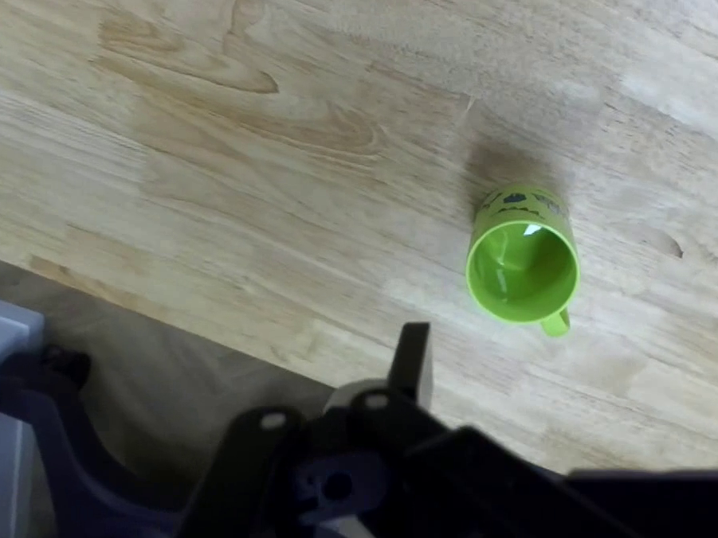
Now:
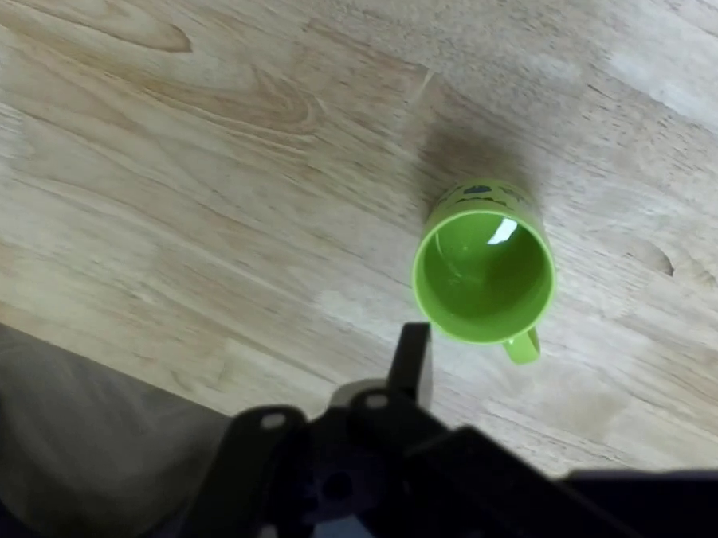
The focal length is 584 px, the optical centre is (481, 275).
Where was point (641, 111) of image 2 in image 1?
[651, 122]
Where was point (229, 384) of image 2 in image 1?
[316, 355]
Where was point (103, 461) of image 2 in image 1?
[186, 416]
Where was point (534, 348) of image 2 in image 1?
[565, 325]
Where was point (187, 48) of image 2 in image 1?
[274, 89]
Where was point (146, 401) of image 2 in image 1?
[220, 363]
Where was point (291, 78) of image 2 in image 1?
[358, 109]
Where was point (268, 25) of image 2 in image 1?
[339, 68]
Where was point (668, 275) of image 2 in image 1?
[678, 257]
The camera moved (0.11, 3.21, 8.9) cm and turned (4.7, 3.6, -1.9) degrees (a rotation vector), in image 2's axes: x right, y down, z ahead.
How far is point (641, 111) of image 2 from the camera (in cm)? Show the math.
Same point in image 1: (651, 122)
Lens distortion: small
Without the rotation = (651, 122) rotated by (-4.7, -3.6, 1.9) degrees = (613, 179)
Shift in y = 179 - 111 = 68 px
Pixels from centre = 179 - 275 = -96 px
Depth = (focal length * move down - pixels from centre * move ahead) / shift = (584 * 3.21 - (-96) * 8.9) / 68 = (1874.64 - (-854.4)) / 68 = 2729.04 / 68 = 40.1 cm
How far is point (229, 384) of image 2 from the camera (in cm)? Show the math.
Same point in image 1: (316, 355)
Lens distortion: small
Without the rotation = (316, 355) rotated by (-4.7, -3.6, 1.9) degrees = (269, 400)
Shift in x = 269 - 229 = 40 px
Pixels from centre = 269 - 481 = -212 px
Depth = (focal length * move right - pixels from centre * move ahead) / shift = (584 * 0.11 - (-212) * 8.9) / 40 = (64.24 - (-1886.8)) / 40 = 1951.04 / 40 = 48.8 cm
